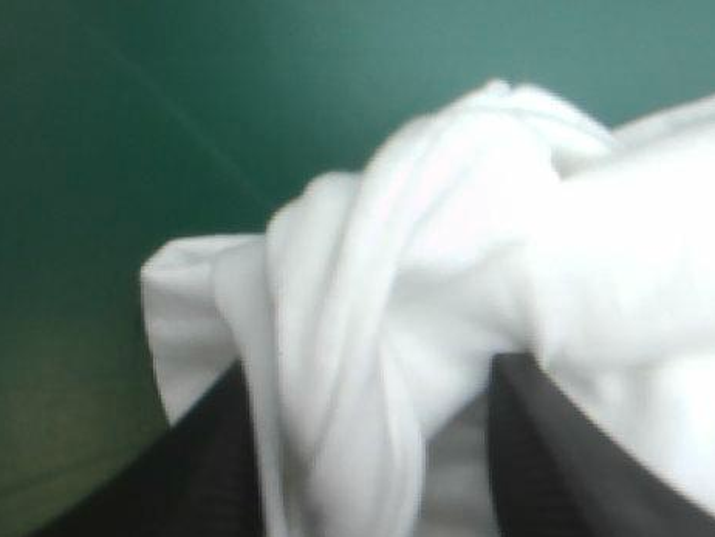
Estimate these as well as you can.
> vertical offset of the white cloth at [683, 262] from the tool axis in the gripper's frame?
0.022 m up
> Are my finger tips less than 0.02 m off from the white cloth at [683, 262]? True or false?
false
